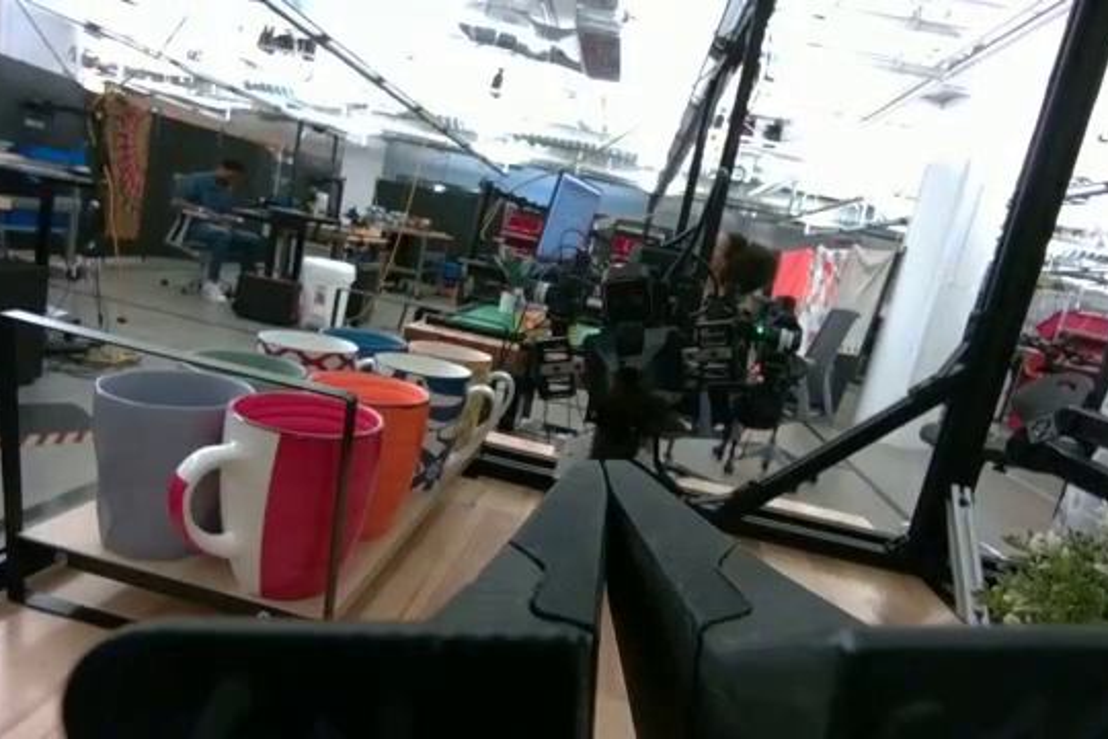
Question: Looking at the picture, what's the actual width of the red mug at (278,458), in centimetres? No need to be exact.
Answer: 8

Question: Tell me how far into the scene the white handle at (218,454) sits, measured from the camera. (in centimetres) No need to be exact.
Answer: 35

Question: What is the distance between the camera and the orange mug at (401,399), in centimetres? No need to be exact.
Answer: 49

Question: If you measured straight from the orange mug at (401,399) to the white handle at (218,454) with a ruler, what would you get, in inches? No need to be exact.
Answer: 6

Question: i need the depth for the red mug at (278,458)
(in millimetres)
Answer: 353

